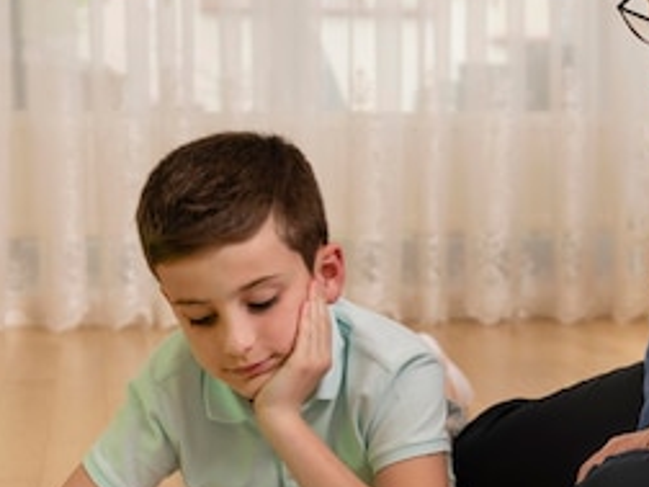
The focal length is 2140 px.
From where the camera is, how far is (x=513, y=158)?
5.61 metres

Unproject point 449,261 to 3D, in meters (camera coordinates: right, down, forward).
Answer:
(0.33, 0.05, 5.68)

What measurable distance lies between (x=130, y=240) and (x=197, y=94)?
16.3 inches

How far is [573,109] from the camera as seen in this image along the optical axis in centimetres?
561

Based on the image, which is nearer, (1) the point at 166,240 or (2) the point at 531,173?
(1) the point at 166,240

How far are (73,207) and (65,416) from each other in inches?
60.3

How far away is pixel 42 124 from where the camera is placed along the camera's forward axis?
17.9ft

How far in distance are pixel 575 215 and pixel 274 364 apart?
3.30 m

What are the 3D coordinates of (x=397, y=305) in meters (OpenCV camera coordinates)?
(0.19, 0.16, 5.60)

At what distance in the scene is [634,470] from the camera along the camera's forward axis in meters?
2.46

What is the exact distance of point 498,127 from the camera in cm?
558

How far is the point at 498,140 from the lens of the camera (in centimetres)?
558

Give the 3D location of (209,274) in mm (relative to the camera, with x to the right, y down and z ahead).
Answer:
(-125, 34, 2343)

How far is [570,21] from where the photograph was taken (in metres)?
5.63

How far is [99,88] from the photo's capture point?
546 centimetres

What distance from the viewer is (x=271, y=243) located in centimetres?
237

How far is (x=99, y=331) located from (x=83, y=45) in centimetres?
73

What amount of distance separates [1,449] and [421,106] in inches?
88.5

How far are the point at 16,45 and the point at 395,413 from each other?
3.19 metres
